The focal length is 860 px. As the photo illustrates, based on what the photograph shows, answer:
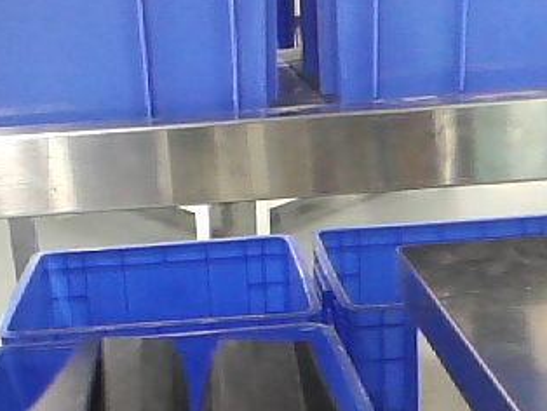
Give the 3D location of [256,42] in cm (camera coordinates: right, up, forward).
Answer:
(-1.2, 12.0, 63.4)

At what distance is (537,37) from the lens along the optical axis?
67.1 centimetres

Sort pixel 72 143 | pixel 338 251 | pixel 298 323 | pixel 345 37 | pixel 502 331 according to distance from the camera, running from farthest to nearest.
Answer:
pixel 338 251 > pixel 298 323 > pixel 345 37 > pixel 72 143 > pixel 502 331

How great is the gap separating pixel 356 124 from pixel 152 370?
1.670 ft

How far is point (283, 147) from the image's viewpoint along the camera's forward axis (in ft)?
1.989

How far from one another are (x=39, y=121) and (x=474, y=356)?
348 millimetres

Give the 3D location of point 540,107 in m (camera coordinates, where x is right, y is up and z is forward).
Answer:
(0.179, 0.067, 0.612)

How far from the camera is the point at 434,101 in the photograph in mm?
626

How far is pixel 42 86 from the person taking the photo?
621mm

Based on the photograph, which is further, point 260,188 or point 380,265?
point 380,265

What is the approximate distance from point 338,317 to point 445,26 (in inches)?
25.61

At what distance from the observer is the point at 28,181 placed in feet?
1.930

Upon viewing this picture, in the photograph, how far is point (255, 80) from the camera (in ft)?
2.103

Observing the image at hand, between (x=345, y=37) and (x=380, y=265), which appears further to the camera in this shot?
(x=380, y=265)

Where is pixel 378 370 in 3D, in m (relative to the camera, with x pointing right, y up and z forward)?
(0.145, -0.229, 1.229)

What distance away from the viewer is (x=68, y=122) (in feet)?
2.059

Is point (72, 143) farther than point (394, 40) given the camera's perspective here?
No

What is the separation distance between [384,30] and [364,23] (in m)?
0.016

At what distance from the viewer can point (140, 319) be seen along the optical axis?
140.0 centimetres

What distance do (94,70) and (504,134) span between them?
292 millimetres

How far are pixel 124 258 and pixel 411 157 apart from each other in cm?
83.2

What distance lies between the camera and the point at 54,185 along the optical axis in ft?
1.941

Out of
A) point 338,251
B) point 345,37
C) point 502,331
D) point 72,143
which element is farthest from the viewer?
point 338,251
